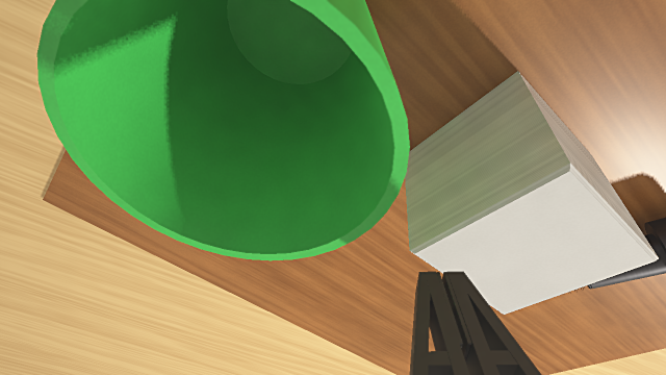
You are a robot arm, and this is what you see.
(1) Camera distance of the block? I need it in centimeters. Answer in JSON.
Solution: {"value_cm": 11.4}
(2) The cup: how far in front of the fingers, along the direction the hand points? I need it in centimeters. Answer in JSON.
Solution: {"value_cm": 5.2}
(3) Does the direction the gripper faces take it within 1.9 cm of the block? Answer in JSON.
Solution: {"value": false}
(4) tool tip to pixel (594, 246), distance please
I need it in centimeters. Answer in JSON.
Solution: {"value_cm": 6.0}
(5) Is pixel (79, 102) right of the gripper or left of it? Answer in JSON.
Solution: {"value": "left"}
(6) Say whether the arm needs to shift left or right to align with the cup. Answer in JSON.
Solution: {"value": "left"}
